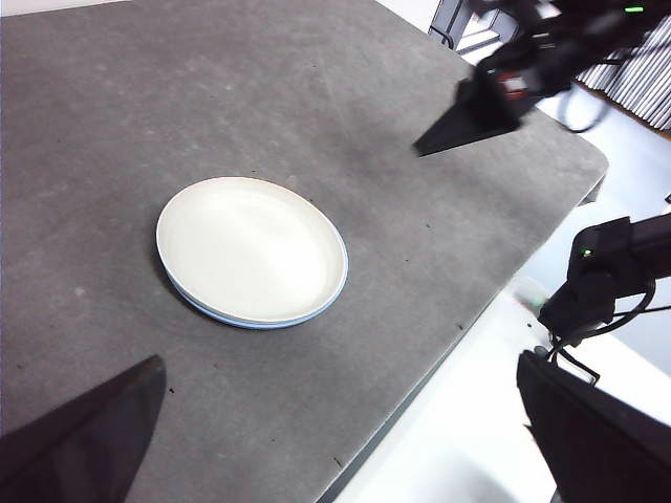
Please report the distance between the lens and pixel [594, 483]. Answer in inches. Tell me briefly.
Pixel [594, 483] is at a depth of 3.5 in.

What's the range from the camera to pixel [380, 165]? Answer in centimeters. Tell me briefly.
Pixel [380, 165] appears at a camera distance of 72.0 cm.

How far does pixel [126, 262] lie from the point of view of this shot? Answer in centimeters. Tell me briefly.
From the lens, pixel [126, 262] is about 48.9 cm away.

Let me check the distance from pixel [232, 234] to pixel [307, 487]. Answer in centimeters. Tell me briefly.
A string stretched from pixel [232, 234] to pixel [307, 487] would measure 27.7 cm.

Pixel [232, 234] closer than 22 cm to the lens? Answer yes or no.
No

